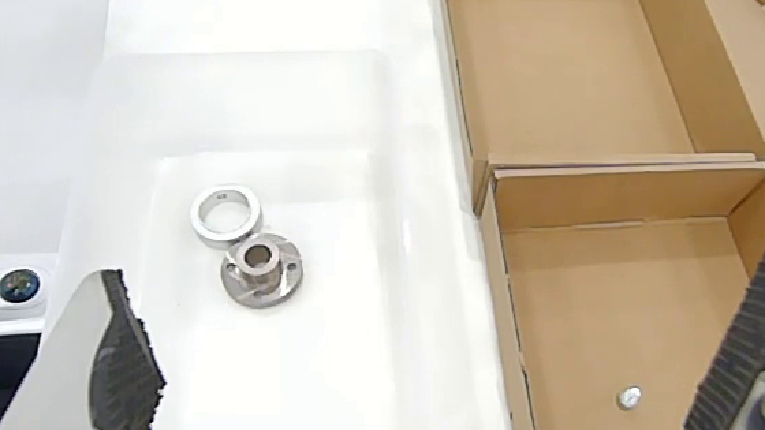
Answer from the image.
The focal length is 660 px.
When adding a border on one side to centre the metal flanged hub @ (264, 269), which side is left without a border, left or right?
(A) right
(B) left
(A)
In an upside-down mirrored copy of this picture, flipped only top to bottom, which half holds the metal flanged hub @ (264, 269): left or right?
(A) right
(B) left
(B)
